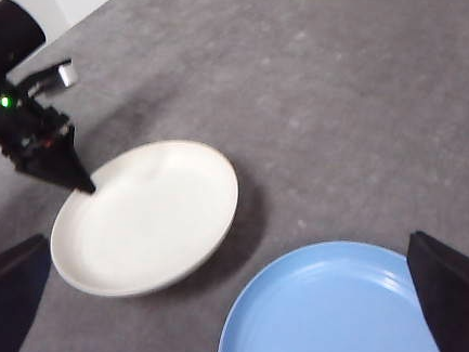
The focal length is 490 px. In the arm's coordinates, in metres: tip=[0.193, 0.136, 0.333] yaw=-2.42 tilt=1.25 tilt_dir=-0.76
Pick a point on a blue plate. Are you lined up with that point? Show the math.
Blue plate: pixel (329, 320)
Where the gripper would land, going straight down: below the picture
Gap right in the picture ~ 0.004 m
Gap up in the picture ~ 0.136 m
Picture right, in the arm's axes = (cos(yaw), sin(yaw)) = (cos(-2.42), sin(-2.42)) = (-0.751, -0.661)
Picture up, in the arm's axes = (-sin(yaw), cos(yaw)) = (0.661, -0.751)
Move = gap right * picture right + gap up * picture up = 0.004 * (-0.751, -0.661) + 0.136 * (0.661, -0.751) = (0.087, -0.105) m
New position = tip + move = (0.193, 0.136) + (0.087, -0.105) = (0.280, 0.031) m
Distance to move = sqrt(0.087**2 + (-0.105)**2) = 0.136 m
Lined up (within 0.02 m)? 0.136 >= 0.02, so no
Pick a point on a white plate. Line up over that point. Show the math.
White plate: pixel (158, 213)
Where the gripper would land, going straight down: below the picture
Gap right in the picture ~ -0.154 m
Gap up in the picture ~ 0.266 m
Picture right, in the arm's axes = (cos(yaw), sin(yaw)) = (cos(-2.42), sin(-2.42)) = (-0.751, -0.661)
Picture up, in the arm's axes = (-sin(yaw), cos(yaw)) = (0.661, -0.751)
Move = gap right * picture right + gap up * picture up = -0.154 * (-0.751, -0.661) + 0.266 * (0.661, -0.751) = (0.291, -0.098) m
New position = tip + move = (0.193, 0.136) + (0.291, -0.098) = (0.484, 0.038) m
Distance to move = sqrt(0.291**2 + (-0.098)**2) = 0.307 m
Already lined up (within 0.02 m)? 0.307 >= 0.02, so no
